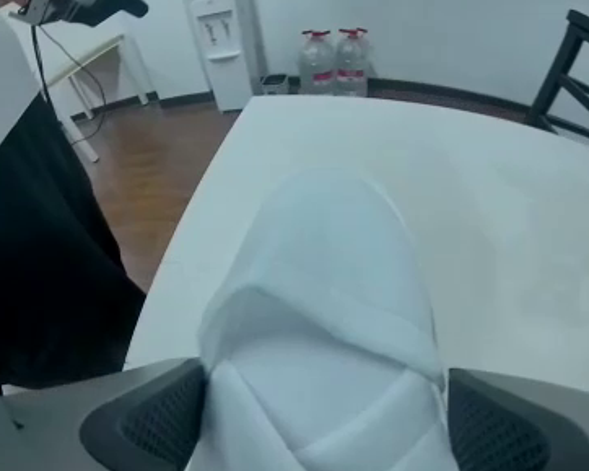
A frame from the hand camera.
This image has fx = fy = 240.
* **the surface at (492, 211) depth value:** 19.0 centimetres
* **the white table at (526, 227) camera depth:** 17.5 centimetres
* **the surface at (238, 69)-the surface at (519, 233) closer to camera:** The surface at (519, 233)
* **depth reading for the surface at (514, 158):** 22.8 centimetres
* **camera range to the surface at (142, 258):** 122.7 centimetres
